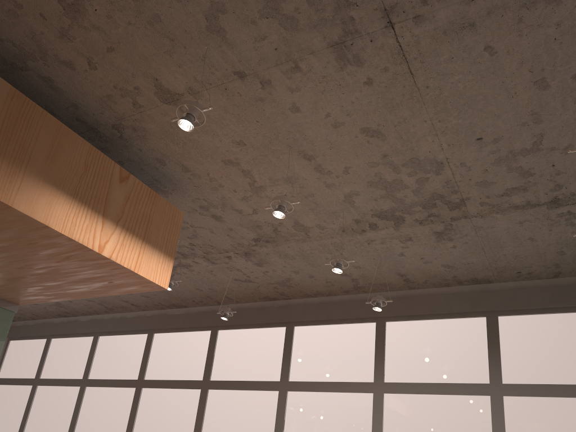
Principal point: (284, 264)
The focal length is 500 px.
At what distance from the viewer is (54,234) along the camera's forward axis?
262 centimetres

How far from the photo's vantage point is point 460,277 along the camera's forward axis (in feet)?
14.7

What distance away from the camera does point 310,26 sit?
2176 mm

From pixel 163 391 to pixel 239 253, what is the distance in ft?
7.65

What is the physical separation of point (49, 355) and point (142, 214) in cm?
505

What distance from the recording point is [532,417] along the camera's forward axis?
3.93 meters

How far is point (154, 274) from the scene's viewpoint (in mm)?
3162

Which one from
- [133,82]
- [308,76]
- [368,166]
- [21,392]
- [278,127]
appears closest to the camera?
[308,76]

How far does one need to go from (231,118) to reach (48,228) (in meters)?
1.14

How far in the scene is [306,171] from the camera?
3.20 m

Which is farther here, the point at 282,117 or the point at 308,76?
the point at 282,117

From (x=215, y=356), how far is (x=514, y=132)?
407 centimetres

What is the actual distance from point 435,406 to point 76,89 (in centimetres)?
366

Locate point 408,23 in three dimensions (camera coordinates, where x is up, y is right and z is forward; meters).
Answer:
(1.02, 0.53, 2.11)

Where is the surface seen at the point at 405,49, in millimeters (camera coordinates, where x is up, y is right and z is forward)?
(966, 545, 2236)

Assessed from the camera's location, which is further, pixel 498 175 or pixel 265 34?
pixel 498 175

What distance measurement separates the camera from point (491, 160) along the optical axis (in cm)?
289

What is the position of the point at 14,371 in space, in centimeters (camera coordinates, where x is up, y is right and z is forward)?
(-161, -404, 744)

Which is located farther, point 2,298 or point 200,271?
point 200,271

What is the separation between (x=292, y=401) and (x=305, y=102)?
10.7 ft

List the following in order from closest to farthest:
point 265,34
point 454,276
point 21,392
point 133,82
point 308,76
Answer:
point 265,34 → point 308,76 → point 133,82 → point 454,276 → point 21,392

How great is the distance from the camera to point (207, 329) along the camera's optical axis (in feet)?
19.4

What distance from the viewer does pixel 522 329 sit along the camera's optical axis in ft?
13.8
